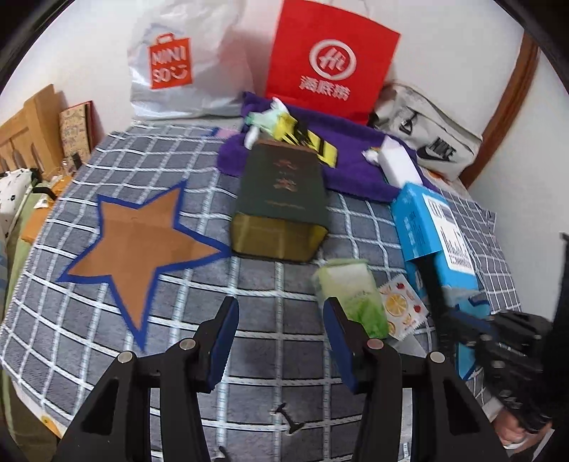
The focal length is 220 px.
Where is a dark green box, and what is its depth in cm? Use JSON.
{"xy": [281, 192], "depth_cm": 17.7}
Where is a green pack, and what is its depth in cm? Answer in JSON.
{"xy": [352, 295], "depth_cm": 17.6}
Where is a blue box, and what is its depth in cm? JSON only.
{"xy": [430, 224], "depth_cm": 21.4}
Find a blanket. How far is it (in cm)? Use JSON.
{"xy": [270, 284], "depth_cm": 19.7}
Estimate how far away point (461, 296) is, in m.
0.195
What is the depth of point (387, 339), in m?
0.184
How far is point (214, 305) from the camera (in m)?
0.175
